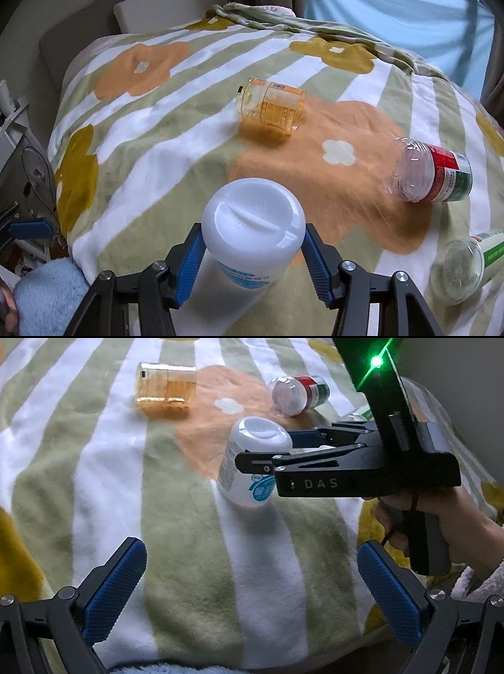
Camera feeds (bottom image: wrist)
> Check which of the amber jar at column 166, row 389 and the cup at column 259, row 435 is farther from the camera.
the amber jar
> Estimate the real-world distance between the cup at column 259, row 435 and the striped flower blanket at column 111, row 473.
14.7cm
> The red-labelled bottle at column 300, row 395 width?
5.7cm
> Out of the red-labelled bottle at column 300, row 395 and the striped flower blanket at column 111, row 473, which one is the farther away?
the red-labelled bottle
